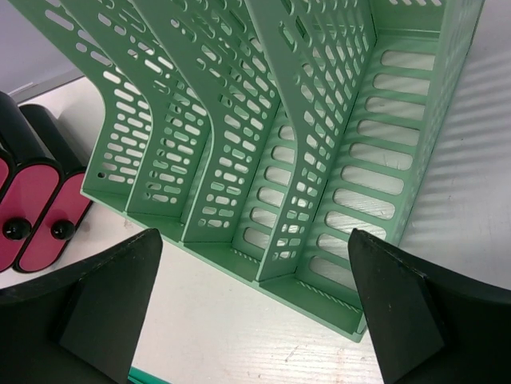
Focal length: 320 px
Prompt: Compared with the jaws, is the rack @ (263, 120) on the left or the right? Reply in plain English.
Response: In the photo, the rack @ (263, 120) is found to the right of the gripper.

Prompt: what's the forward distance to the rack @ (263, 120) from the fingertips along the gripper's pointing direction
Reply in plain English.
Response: The remaining forward travel before the fingers are even with the rack @ (263, 120) is 7.7 inches.

